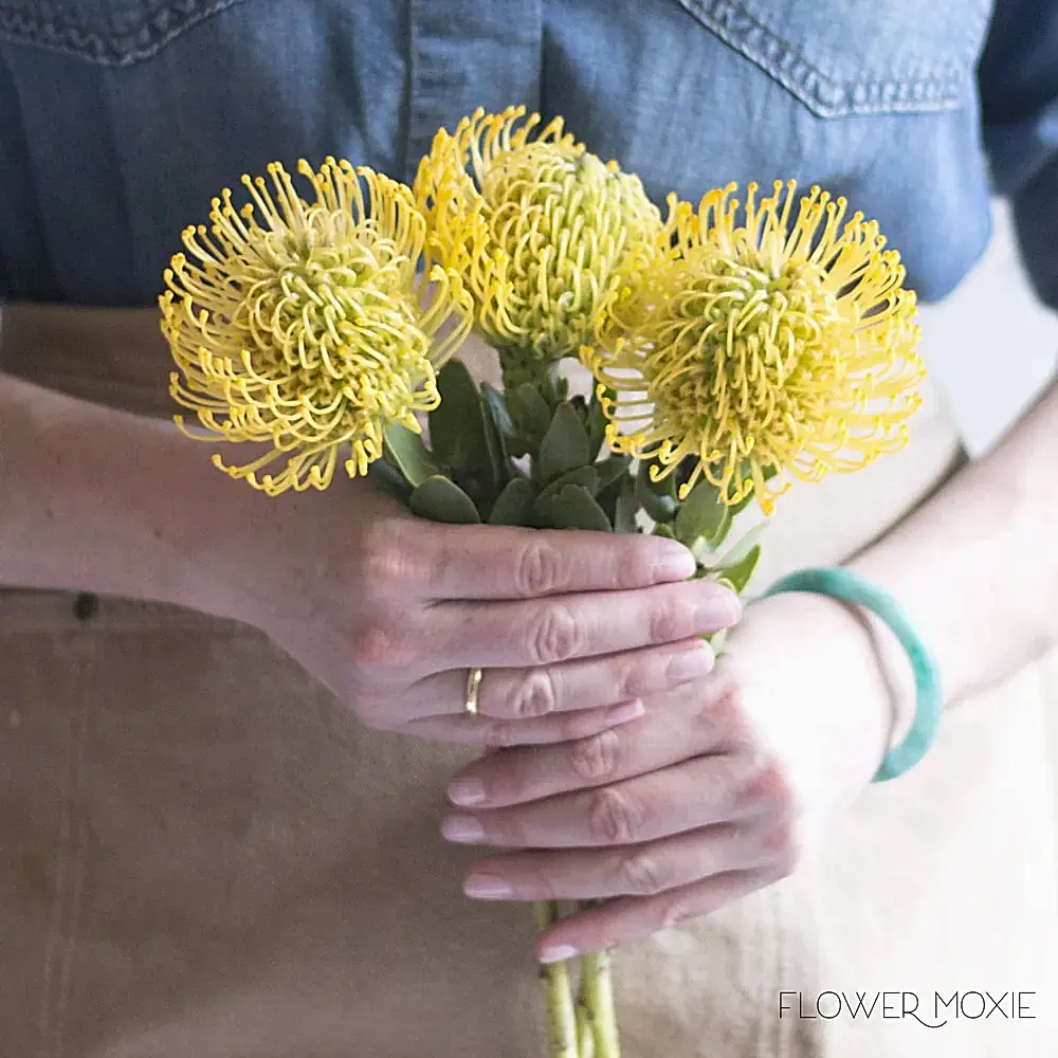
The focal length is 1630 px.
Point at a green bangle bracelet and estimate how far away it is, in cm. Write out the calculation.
Position in the image: (908, 641)
Edges: (834, 567), (931, 743)
Span in the image = √((931 - 834)² + (743 - 567)²) = 201 px
Real span ≈ 6.6 cm
Depth = focal length · real span / span in the image = 1630 · 6.6 / 201 = 53.5 cm
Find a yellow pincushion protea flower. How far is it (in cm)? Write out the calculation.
Position in the image: (760, 344)
Edges: (601, 395), (912, 296)
Span in the image = √((912 - 601)² + (395 - 296)²) = 326 px
Real span ≈ 8.1 cm
Depth = focal length · real span / span in the image = 1630 · 8.1 / 326 = 40.5 cm
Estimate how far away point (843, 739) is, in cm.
51.9
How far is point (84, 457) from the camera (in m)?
0.517
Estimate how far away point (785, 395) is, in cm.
39.5
